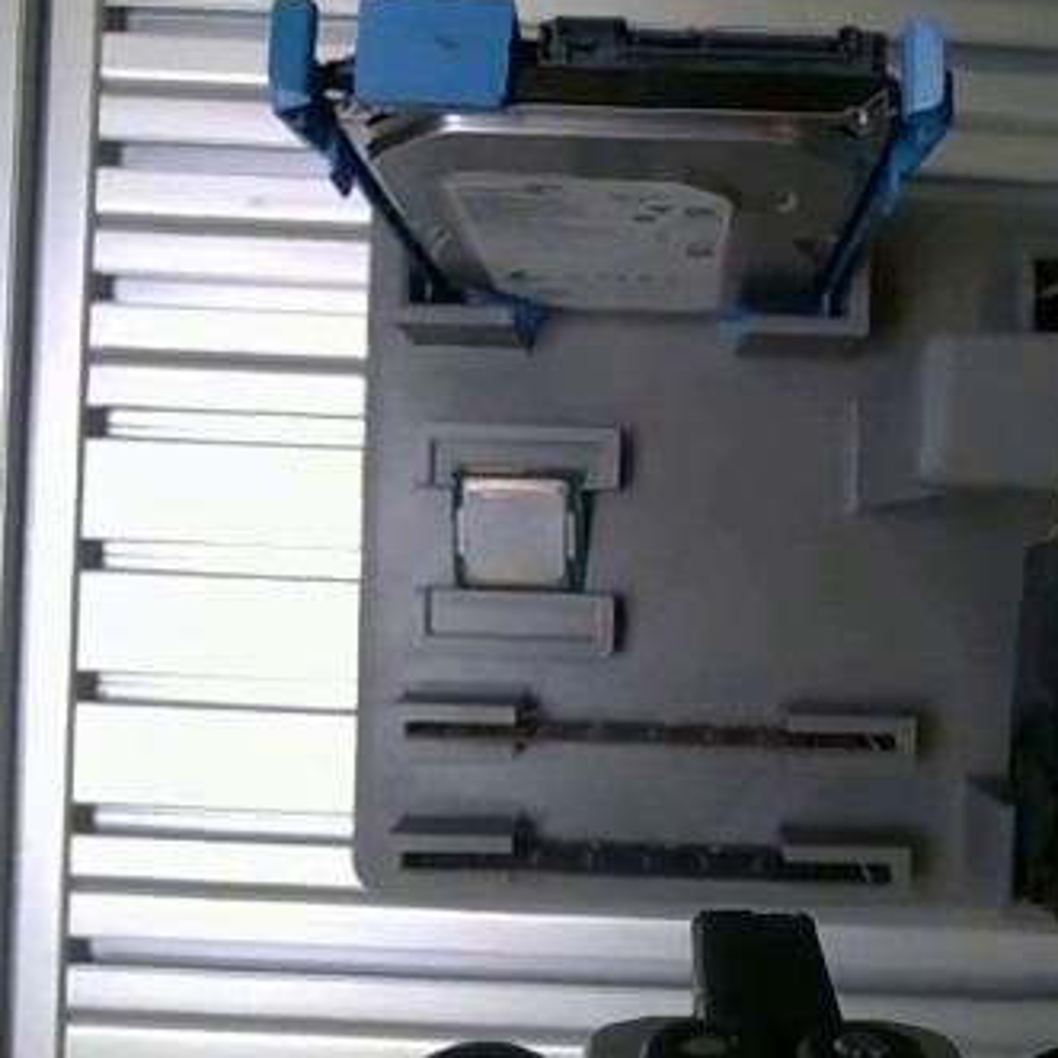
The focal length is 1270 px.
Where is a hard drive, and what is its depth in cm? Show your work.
Location: (583, 164)
Endpoints: (319, 148), (900, 183)
Apparent size = √((900 − 319)² + (183 − 148)²) = 582 px
Actual size ≈ 11.0 cm
Depth = focal length × actual size ÷ apparent size = 1270 × 11.0 ÷ 582 = 24.0 cm
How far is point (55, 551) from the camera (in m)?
0.370
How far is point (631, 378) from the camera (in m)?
0.363
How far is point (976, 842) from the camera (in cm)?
36.0
